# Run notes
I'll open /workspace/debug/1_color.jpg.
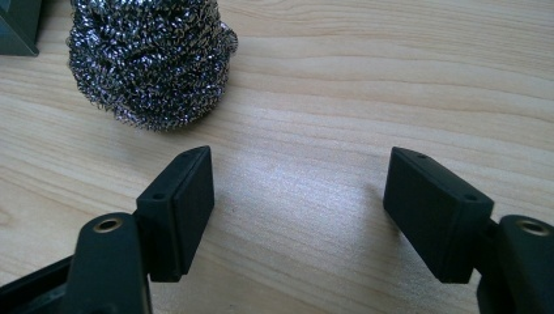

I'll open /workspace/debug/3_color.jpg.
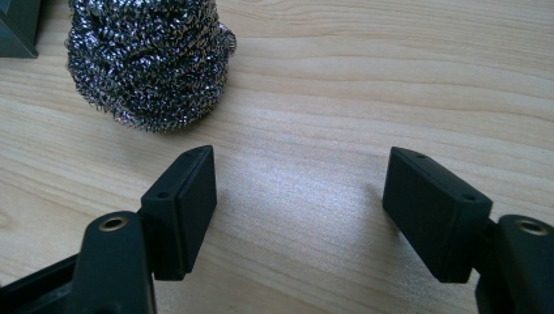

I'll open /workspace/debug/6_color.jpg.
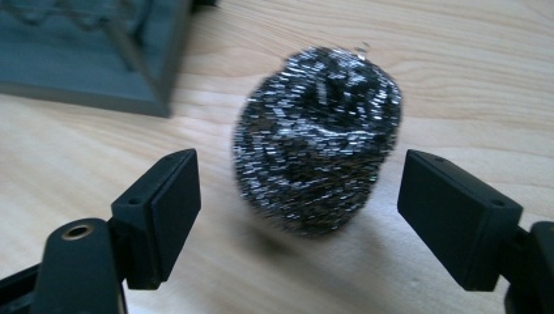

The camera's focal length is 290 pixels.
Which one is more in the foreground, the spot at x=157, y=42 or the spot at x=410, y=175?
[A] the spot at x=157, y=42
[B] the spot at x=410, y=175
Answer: [B]
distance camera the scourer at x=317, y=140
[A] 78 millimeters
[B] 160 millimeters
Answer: [A]
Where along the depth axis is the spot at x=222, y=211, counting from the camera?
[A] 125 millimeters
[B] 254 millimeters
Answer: [A]
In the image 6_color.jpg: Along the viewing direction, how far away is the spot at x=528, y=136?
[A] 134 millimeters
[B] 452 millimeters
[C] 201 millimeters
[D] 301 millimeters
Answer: [A]
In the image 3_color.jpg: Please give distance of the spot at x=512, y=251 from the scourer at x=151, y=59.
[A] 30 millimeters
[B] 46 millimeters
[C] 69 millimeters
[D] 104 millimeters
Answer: [D]
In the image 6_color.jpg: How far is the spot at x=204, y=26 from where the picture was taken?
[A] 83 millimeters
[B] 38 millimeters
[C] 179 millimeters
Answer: [C]
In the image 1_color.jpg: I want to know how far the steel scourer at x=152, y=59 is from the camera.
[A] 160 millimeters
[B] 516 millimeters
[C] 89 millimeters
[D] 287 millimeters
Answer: [C]
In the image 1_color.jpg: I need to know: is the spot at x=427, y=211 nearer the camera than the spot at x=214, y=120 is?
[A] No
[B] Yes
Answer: [B]
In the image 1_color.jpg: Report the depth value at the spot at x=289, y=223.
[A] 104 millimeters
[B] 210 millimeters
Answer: [A]
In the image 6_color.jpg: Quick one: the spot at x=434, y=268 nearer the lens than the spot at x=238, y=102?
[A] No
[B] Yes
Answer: [B]
